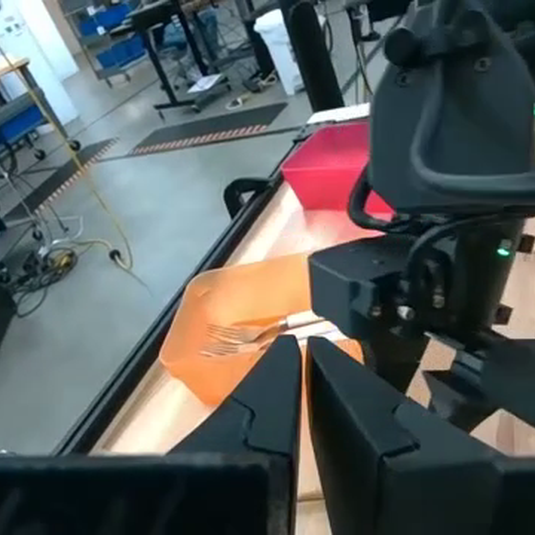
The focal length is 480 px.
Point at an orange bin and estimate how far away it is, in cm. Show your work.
Location: (248, 294)
Edge pixels: (173, 375), (287, 256)
Span in pixels = √((287 - 173)² + (375 - 256)²) = 165 px
True span ≈ 16.2 cm
Depth = focal length × true span / span in pixels = 480 × 16.2 / 165 = 47.1 cm
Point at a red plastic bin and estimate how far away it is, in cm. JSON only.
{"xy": [315, 179], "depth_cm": 61.5}
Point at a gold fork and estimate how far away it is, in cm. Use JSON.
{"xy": [232, 335], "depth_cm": 50.2}
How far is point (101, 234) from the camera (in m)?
3.105
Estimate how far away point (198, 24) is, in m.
4.543
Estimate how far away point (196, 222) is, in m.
2.783
